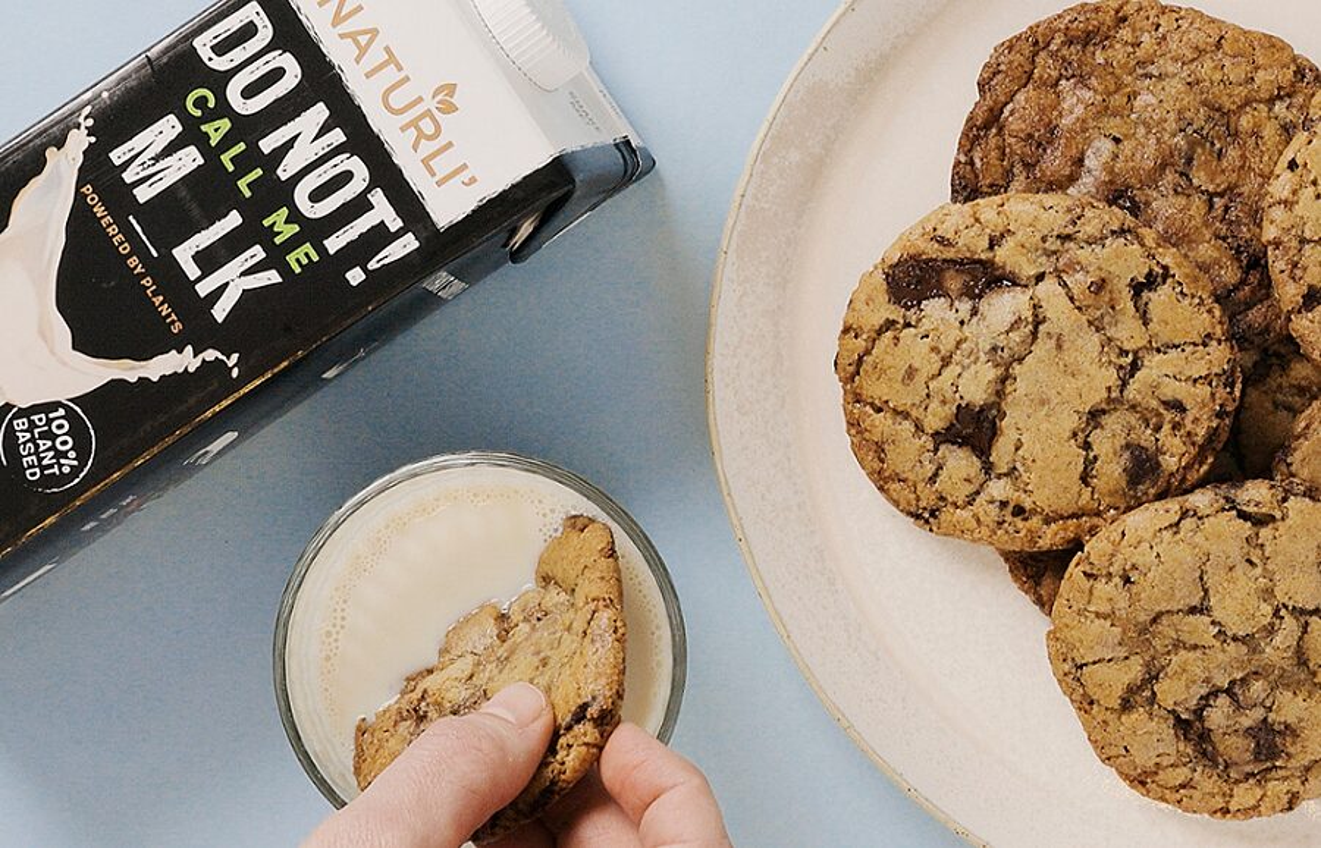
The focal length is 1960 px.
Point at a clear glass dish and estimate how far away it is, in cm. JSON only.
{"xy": [420, 479], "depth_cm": 44.1}
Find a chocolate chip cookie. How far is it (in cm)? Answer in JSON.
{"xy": [1032, 371], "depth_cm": 40.6}
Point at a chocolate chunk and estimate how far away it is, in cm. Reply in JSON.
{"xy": [944, 280], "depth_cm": 40.9}
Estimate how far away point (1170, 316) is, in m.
0.399
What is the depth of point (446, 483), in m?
0.441
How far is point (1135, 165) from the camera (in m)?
0.419
